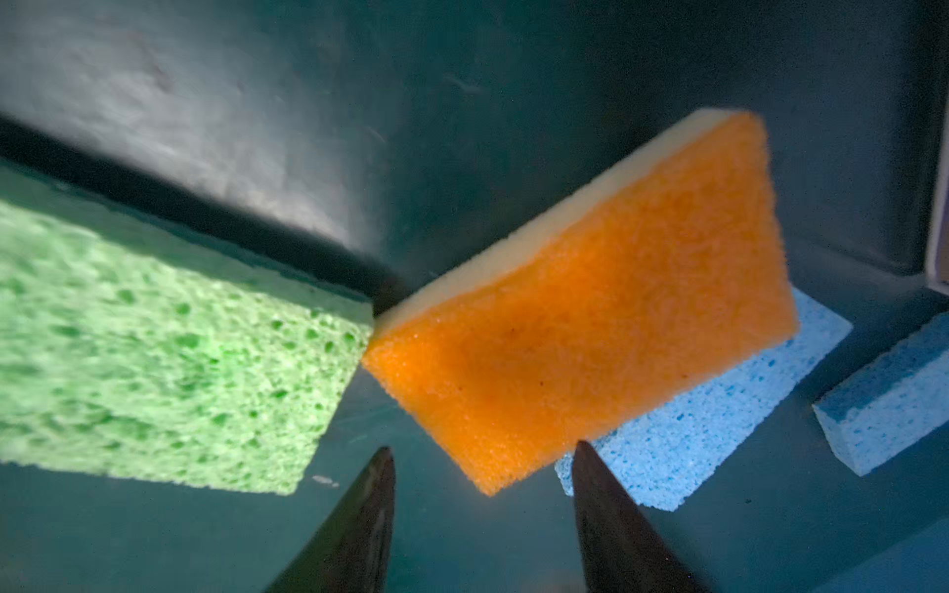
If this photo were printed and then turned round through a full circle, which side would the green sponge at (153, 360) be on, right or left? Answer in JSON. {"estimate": "left"}
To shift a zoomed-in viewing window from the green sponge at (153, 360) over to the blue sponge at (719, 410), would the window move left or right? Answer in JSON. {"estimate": "right"}
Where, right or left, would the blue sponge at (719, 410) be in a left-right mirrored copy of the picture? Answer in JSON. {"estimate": "left"}
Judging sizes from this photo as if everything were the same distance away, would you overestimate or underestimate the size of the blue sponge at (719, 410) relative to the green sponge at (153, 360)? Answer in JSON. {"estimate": "underestimate"}
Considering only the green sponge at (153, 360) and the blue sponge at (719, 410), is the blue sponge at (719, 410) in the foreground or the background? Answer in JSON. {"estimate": "the background"}
